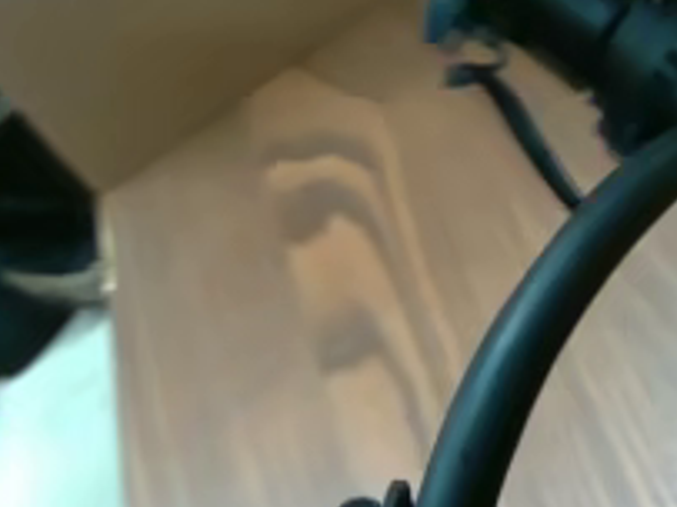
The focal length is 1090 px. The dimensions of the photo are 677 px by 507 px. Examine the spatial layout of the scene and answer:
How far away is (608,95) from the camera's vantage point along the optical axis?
0.291 meters

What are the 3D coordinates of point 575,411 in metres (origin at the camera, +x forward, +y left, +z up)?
(0.514, -0.113, -0.075)

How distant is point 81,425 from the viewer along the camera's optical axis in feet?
6.868

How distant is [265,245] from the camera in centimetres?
73.9

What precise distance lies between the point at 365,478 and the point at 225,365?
6.12 inches

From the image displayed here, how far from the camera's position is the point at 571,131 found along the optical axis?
632 millimetres

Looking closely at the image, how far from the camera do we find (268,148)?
2.662 feet

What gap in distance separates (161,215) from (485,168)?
0.288 m

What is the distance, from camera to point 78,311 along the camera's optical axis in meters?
2.339

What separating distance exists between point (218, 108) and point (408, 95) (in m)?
0.199

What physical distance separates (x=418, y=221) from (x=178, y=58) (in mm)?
287

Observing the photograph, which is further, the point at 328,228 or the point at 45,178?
the point at 45,178

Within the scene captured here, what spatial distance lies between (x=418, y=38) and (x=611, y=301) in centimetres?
31.9

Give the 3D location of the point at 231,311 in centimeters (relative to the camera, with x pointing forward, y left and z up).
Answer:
(71.3, 6.7, -3.6)

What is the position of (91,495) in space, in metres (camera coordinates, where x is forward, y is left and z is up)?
(1.947, 0.420, -0.413)

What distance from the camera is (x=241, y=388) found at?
0.662 m

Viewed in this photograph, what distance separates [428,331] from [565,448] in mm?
120

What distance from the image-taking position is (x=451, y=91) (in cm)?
72.4

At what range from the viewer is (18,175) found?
233.3 cm
